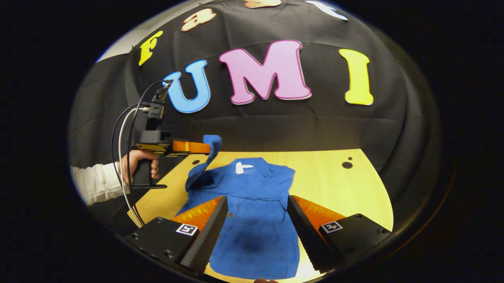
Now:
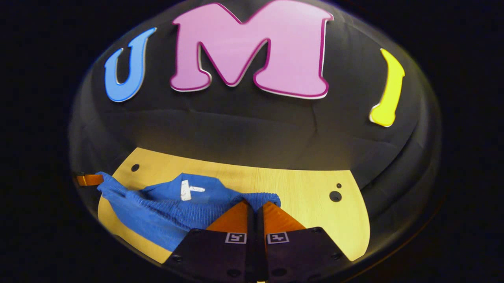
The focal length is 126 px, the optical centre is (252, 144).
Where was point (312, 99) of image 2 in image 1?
[305, 99]
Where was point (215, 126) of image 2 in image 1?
[258, 123]
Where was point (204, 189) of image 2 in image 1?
[252, 166]
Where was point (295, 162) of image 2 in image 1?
[312, 143]
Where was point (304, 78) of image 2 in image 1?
[297, 88]
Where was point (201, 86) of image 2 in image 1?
[249, 100]
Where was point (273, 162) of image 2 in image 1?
[297, 144]
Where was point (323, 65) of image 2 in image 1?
[303, 79]
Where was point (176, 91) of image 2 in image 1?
[234, 104]
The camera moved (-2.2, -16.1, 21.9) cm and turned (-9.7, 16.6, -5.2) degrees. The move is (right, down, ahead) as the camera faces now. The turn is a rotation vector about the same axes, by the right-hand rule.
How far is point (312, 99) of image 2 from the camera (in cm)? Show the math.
Same point in image 1: (305, 99)
Lens distortion: too large to triangulate
Estimated depth ≈ 23.0 cm
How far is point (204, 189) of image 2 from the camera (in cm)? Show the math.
Same point in image 1: (252, 166)
Lens distortion: too large to triangulate
Estimated depth ≈ 36.0 cm
